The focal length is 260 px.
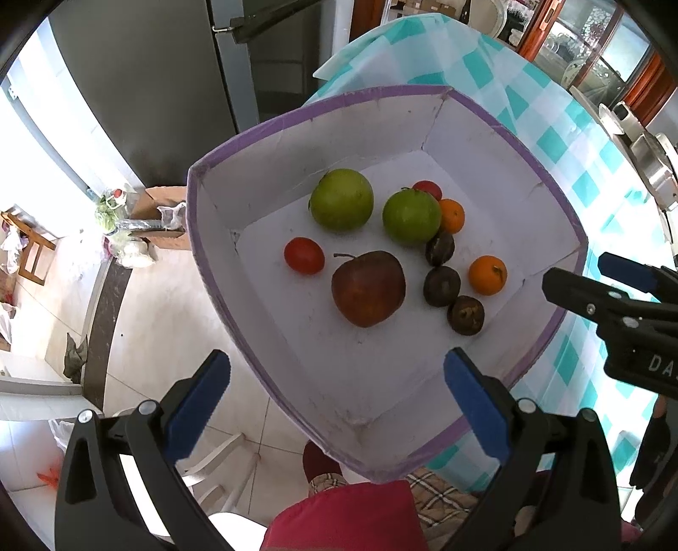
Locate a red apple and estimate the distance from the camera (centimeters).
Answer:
[368,288], 19.9 centimeters

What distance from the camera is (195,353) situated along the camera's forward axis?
86.0 centimetres

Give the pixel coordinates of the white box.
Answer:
(271, 170)

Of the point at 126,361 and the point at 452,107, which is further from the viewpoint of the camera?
the point at 126,361

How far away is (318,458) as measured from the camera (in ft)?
2.439

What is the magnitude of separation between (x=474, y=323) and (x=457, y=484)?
18.7 centimetres

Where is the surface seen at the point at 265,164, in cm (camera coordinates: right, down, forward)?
(-6.3, -10.2, 20.9)

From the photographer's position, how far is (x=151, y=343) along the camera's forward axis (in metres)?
0.849

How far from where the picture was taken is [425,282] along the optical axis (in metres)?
0.251

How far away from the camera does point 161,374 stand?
32.10 inches

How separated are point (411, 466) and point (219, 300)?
14.0 centimetres

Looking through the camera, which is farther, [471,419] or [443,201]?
[443,201]

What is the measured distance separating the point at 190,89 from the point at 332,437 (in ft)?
2.228

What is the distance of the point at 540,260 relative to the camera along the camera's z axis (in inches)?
9.77

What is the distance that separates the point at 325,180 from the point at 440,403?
0.213 m

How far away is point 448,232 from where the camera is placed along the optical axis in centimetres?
25.4

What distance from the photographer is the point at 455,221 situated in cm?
26.0

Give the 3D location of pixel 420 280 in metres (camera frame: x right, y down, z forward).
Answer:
(0.087, 0.000, 0.265)

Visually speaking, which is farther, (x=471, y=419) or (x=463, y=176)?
(x=463, y=176)
